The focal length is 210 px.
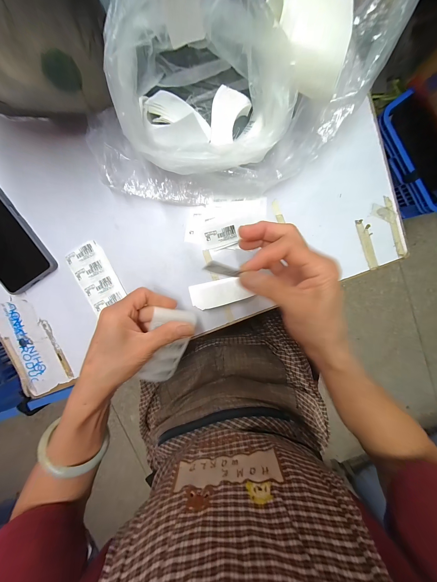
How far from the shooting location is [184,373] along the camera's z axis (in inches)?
15.05

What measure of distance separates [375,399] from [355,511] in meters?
0.096

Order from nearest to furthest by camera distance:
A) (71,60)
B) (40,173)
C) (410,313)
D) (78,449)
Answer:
(71,60) → (78,449) → (40,173) → (410,313)

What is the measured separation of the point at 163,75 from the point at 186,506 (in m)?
0.426

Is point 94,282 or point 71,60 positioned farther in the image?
point 94,282

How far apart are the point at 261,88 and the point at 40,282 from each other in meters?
0.371

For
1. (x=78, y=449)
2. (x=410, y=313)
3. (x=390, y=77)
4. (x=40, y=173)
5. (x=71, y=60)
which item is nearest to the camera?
(x=71, y=60)

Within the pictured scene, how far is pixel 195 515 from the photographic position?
0.178 metres

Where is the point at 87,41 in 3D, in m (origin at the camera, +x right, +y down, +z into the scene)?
(-0.112, -0.213, 0.178)

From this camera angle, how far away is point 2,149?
0.927 ft

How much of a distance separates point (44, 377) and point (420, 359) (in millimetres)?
1614

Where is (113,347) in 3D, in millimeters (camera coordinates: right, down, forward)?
(-98, 53, 197)

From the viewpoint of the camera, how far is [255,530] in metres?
0.164

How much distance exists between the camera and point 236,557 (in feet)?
0.481

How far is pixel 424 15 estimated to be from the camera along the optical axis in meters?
0.740

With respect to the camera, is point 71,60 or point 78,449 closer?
point 71,60

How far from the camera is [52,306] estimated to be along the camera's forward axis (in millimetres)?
314

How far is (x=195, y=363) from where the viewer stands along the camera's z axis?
38.2 cm

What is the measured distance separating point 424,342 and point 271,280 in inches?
56.31

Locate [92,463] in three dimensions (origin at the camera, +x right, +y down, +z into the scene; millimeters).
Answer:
(-142, 195, 236)

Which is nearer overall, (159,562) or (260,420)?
(159,562)

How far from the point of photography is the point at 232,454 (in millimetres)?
251

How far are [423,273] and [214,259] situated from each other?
1.279 m
